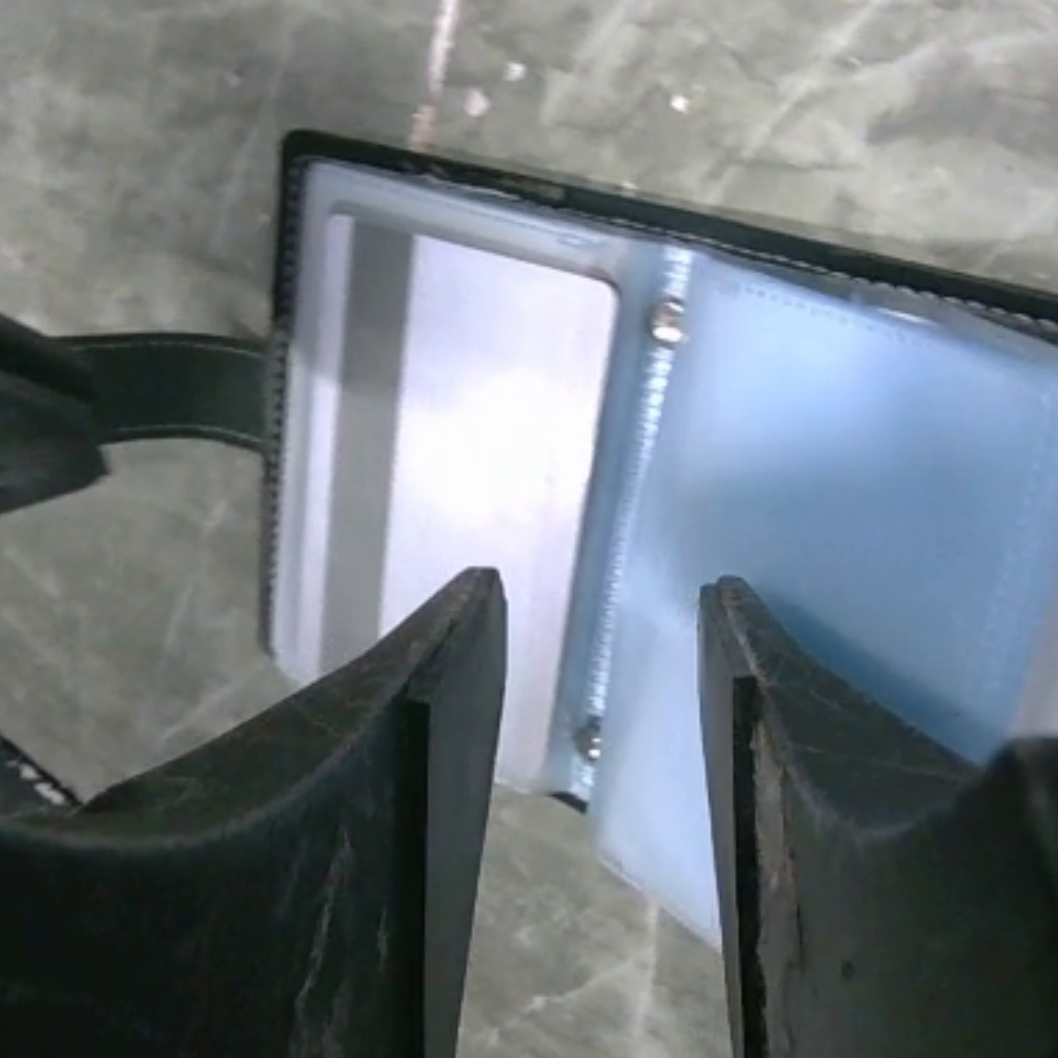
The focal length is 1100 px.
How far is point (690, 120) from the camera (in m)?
0.16
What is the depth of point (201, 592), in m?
0.23
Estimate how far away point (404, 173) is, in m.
0.18
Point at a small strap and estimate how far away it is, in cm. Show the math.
Position in the image: (168, 387)
Endpoints: (160, 438), (169, 333)
Span in the image = sqrt((169 - 160)^2 + (438 - 333)^2) = 105 px
Physical span ≈ 1.8 cm
Depth = focal length * physical span / span in the image = 1100 * 1.8 / 105 = 18.9 cm
